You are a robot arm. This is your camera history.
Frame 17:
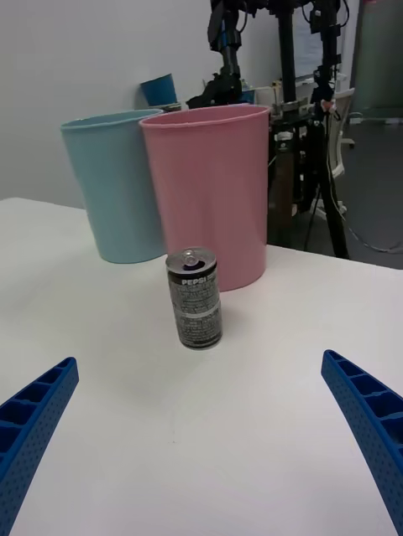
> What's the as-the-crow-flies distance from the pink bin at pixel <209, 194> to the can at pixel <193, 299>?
Roughly 13.2 cm
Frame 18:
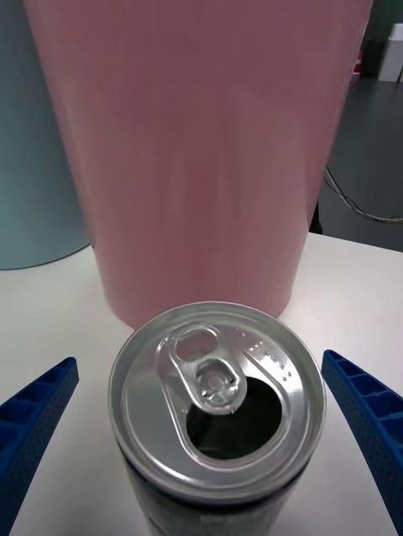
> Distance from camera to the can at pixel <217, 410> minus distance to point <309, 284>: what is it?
Roughly -18.3 cm
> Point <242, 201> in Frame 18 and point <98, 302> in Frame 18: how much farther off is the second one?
Roughly 9.4 cm
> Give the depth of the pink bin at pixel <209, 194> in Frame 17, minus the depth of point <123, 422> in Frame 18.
31.3 cm
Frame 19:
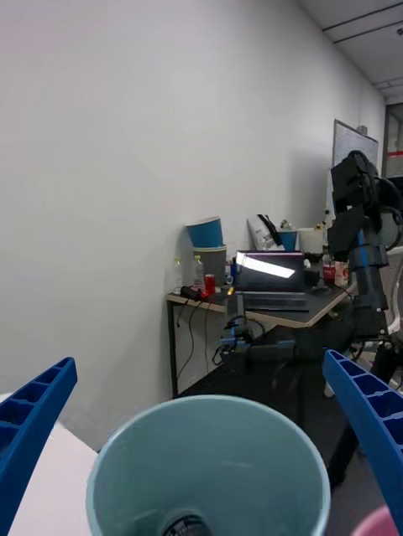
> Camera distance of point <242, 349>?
Roughly 51.1 cm
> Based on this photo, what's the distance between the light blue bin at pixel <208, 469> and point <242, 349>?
Roughly 21.8 cm
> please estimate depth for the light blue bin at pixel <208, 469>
Roughly 31.3 cm
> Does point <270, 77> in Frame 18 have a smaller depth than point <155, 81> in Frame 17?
Yes
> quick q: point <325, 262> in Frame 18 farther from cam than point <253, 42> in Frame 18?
Yes
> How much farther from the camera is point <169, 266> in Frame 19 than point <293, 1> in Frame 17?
111.8 cm
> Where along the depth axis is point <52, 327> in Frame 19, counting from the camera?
Roughly 133.8 cm
